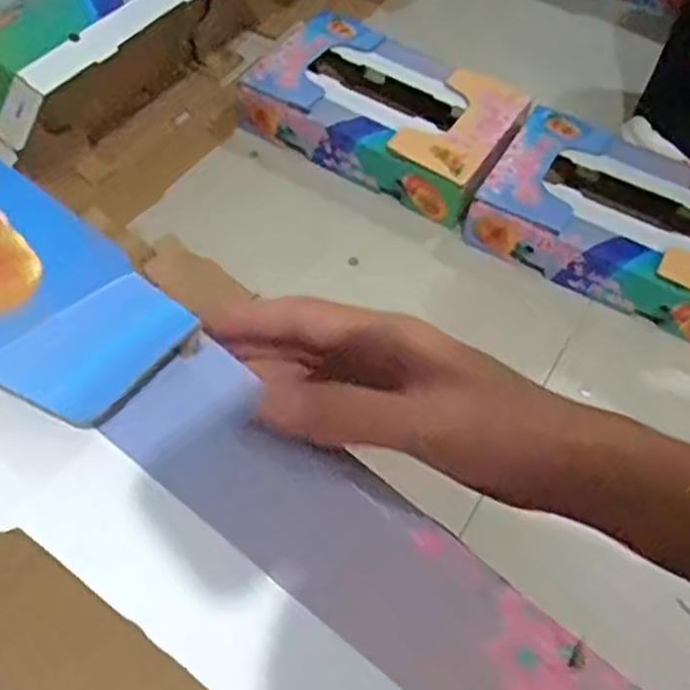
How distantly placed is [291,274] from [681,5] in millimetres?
969

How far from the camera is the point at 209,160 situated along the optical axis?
115.8 cm

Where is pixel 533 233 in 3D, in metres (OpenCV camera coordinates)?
(0.265, -0.156, 1.089)

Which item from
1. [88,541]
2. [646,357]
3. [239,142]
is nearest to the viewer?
[88,541]

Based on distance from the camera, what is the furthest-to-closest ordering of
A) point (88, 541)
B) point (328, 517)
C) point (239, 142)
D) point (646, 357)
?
point (239, 142)
point (646, 357)
point (328, 517)
point (88, 541)

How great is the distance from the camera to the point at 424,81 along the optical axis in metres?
1.25

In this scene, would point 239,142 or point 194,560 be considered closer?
point 194,560

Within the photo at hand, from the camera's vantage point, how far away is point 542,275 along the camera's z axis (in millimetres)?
1128

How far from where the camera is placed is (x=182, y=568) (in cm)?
26.0

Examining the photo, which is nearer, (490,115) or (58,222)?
(58,222)

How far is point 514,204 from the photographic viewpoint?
1.09 metres

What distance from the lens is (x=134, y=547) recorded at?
0.849 feet

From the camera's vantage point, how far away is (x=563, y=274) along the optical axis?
1109 millimetres

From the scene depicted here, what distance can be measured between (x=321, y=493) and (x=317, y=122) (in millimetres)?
995

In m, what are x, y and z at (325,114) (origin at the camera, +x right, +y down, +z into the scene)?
(-0.030, -0.358, 1.208)

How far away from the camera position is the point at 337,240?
1.14 metres

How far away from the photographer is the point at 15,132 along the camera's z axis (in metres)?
1.00

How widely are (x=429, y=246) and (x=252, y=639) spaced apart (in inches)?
38.01

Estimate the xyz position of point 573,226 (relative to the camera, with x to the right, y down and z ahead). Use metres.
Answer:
(0.315, -0.164, 1.070)

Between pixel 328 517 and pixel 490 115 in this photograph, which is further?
pixel 490 115

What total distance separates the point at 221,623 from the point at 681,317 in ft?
3.14

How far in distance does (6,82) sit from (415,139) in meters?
0.55

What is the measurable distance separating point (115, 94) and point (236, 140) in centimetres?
19.2
